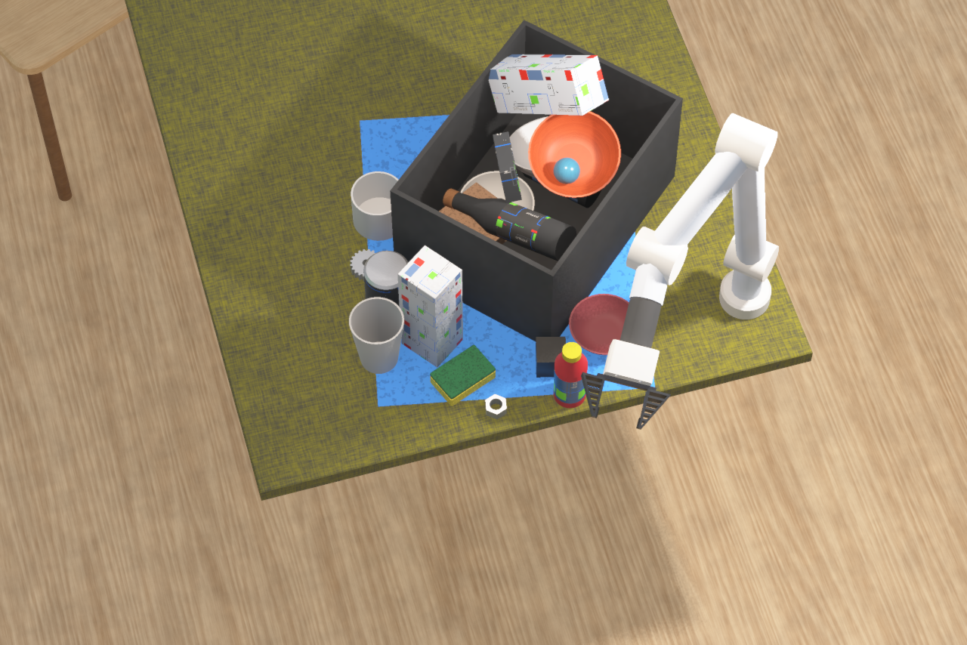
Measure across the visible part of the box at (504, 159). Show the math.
Physical size ≈ 11.1 cm
Edges: (500, 133), (513, 201)
Size in pixels = √((513 − 500)² + (201 − 133)²) = 69 px
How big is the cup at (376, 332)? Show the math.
Physical size ≈ 12.5 cm
Edges: (376, 297), (376, 373)
Size in pixels = 373 − 297 = 76 px
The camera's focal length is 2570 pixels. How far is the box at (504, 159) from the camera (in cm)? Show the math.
Distance from the camera = focal length × physical size ÷ size in pixels = 2570 × 11.1 ÷ 69 = 413.4 cm
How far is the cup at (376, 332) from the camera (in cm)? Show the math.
Distance from the camera = focal length × physical size ÷ size in pixels = 2570 × 12.5 ÷ 76 = 422.7 cm
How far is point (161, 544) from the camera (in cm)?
487.7
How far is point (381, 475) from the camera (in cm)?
495.3
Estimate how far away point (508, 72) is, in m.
4.12
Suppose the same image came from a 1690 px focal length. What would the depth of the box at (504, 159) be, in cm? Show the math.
Distance from the camera = focal length × physical size ÷ size in pixels = 1690 × 11.1 ÷ 69 = 271.9 cm
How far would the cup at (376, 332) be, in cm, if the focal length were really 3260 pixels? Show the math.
Distance from the camera = focal length × physical size ÷ size in pixels = 3260 × 12.5 ÷ 76 = 536.2 cm
